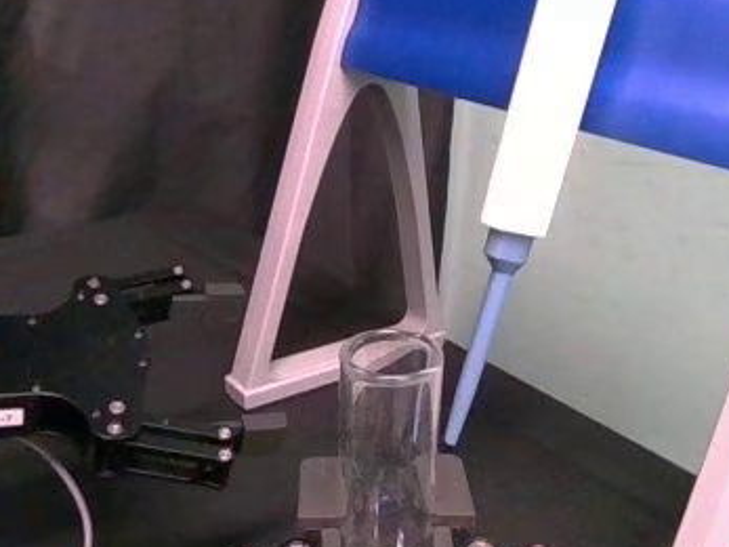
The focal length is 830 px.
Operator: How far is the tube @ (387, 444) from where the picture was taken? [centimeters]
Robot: 14.3 centimeters
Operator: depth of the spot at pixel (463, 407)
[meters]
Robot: 0.369 meters
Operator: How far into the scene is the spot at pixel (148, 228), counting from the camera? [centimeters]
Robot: 75.1 centimeters
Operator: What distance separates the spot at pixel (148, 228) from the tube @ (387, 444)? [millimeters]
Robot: 645 millimeters
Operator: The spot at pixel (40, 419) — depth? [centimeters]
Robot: 31.2 centimeters
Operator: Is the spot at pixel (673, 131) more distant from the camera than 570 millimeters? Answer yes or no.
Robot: no
